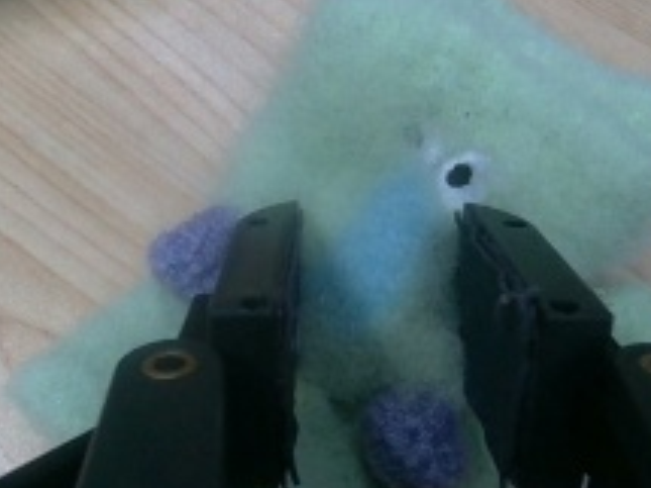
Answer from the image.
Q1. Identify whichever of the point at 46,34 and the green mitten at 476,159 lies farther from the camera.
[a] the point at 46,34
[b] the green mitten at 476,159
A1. [a] the point at 46,34

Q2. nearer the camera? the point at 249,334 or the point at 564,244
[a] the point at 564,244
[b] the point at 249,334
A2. [b] the point at 249,334

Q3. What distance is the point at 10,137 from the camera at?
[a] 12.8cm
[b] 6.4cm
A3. [a] 12.8cm

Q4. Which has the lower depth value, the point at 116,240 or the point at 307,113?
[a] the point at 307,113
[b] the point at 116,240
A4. [a] the point at 307,113

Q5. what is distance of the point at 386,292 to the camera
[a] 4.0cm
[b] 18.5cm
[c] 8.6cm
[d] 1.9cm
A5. [c] 8.6cm

